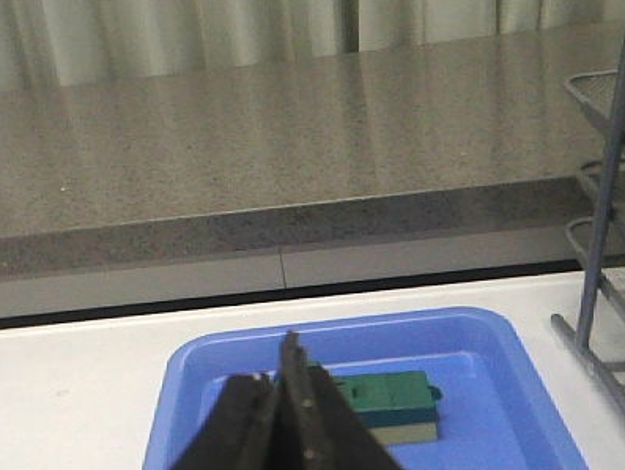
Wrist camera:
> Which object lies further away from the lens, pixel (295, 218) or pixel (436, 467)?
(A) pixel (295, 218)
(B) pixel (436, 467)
A
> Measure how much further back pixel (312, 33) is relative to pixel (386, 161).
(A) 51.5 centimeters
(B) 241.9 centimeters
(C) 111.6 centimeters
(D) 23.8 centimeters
A
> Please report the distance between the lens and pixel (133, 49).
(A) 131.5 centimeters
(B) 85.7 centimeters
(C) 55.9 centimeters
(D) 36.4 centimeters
A
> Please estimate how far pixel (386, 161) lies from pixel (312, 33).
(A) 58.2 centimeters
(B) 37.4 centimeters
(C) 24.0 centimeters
A
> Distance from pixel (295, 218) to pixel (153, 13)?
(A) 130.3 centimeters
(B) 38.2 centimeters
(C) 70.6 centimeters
C
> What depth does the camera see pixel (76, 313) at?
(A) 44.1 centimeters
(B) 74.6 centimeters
B
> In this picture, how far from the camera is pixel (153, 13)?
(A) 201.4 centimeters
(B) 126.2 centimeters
B
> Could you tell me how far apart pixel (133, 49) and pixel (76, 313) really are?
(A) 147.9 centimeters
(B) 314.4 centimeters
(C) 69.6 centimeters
C
